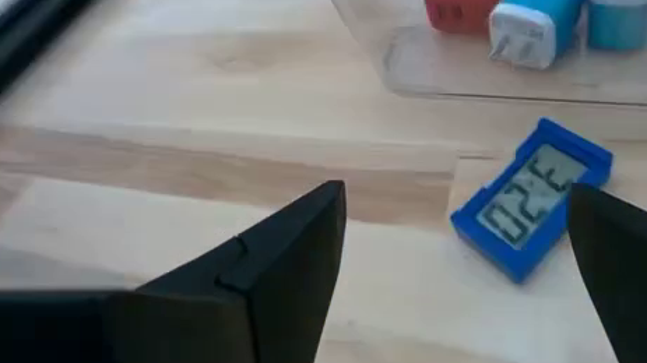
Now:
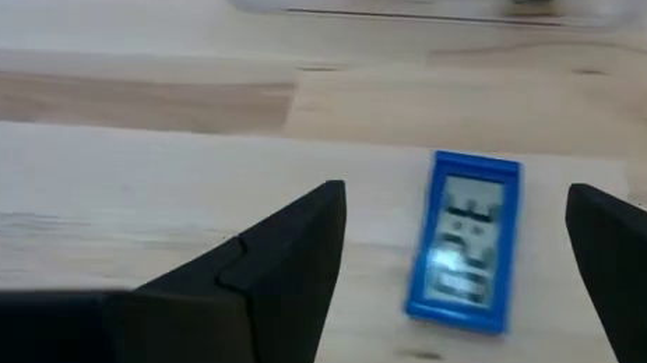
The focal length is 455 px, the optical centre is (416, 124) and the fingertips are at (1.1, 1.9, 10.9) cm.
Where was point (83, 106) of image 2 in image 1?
[254, 187]
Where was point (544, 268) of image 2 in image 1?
out of view
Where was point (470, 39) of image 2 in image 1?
out of view
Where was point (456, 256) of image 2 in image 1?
out of view
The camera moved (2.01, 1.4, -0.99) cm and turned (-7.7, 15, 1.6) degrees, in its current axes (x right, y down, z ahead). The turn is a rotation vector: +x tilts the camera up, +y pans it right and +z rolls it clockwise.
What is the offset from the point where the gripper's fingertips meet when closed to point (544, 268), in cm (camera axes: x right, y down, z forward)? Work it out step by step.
Same point in image 1: out of view, so can't triangulate
Depth ≈ 17.2 cm
Right of the camera = (x - centre x) · depth / focal length = (544 - 416) · 17.2 / 455 = 4.8 cm
Down from the camera = (y - centre y) · depth / focal length = (268 - 124) · 17.2 / 455 = 5.4 cm
From the fingertips = (right, down, depth) - fingertips = (4.8, 5.4, 17.2) - (1.1, 1.9, 10.9) = (3.7, 3.5, 6.3) cm
Between the fingers? no
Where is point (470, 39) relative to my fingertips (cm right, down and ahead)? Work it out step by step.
Same point in image 1: out of view, so can't triangulate
Depth ≈ 22.8 cm
Right of the camera = (x - centre x) · depth / focal length = (470 - 416) · 22.8 / 455 = 2.7 cm
Down from the camera = (y - centre y) · depth / focal length = (39 - 124) · 22.8 / 455 = -4.3 cm
From the fingertips = (right, down, depth) - fingertips = (2.7, -4.3, 22.8) - (1.1, 1.9, 10.9) = (1.6, -6.2, 11.9) cm
Between the fingers? no
